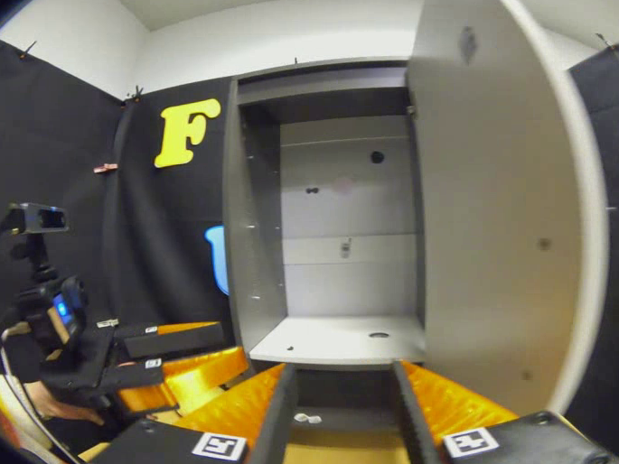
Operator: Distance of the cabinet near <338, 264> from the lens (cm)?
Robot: approx. 72.3cm
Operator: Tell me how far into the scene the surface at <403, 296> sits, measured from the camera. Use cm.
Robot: approx. 67.2cm
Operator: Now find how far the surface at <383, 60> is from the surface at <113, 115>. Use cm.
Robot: approx. 126.6cm
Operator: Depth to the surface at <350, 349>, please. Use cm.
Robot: approx. 47.8cm
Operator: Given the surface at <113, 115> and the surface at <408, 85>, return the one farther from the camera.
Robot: the surface at <113, 115>
